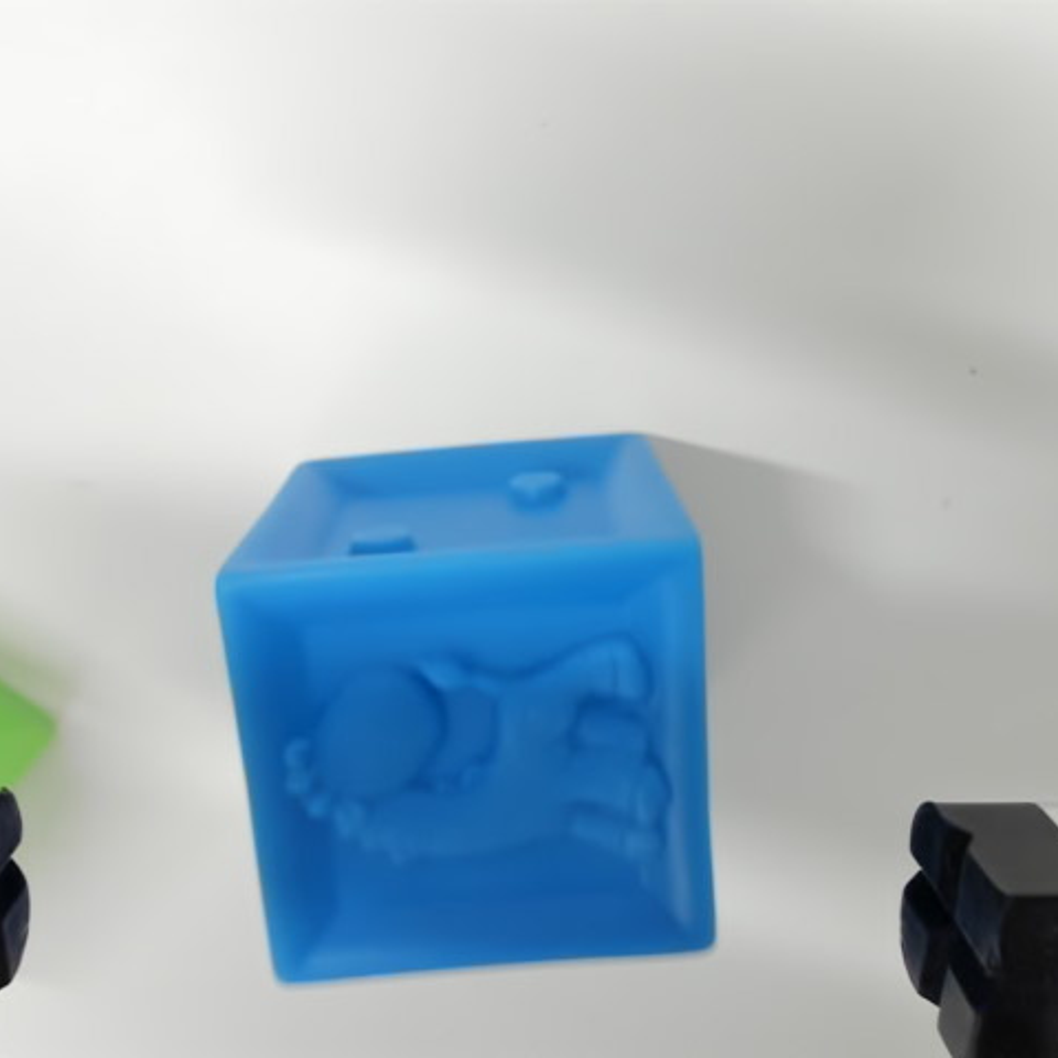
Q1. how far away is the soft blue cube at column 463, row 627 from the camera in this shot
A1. 0.124 m

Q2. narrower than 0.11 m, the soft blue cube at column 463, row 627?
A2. yes

